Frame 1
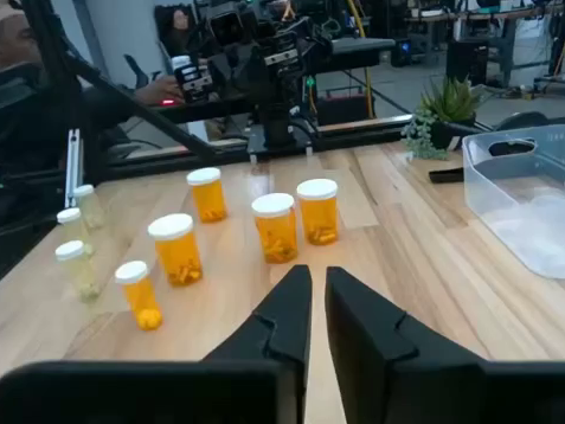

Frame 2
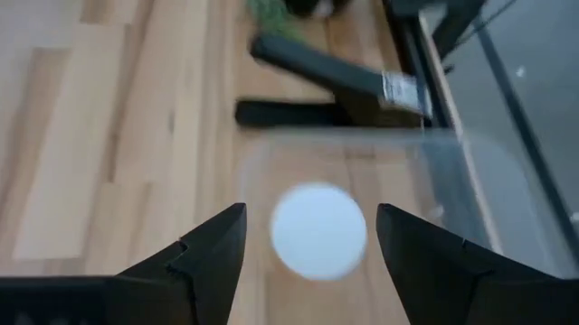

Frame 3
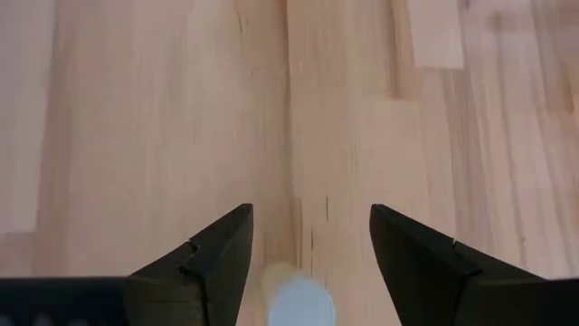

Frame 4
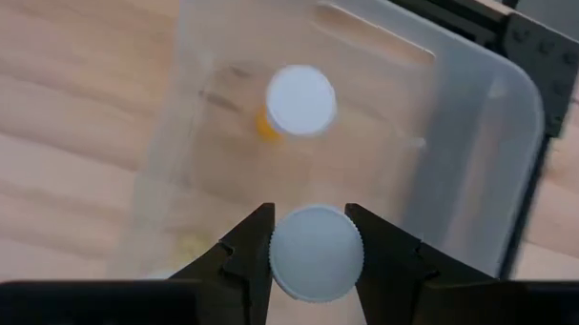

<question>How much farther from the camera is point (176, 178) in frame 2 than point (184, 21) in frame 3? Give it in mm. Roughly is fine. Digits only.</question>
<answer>30</answer>
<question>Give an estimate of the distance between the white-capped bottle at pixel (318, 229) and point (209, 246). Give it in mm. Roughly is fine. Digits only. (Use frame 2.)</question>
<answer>71</answer>
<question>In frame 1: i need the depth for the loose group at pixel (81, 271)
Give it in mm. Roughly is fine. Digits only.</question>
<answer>393</answer>
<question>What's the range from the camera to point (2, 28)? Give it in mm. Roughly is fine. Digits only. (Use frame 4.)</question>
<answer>151</answer>
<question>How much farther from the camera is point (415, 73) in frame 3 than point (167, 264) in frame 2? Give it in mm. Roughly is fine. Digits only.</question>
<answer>146</answer>
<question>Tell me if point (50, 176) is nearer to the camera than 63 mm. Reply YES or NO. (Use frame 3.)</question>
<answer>NO.</answer>
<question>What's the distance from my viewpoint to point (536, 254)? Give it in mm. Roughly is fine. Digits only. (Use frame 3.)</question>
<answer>205</answer>
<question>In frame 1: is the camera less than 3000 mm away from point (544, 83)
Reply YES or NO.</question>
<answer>NO.</answer>
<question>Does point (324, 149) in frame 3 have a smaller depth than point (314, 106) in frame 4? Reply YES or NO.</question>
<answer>NO.</answer>
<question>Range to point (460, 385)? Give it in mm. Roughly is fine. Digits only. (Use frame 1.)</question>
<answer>42</answer>
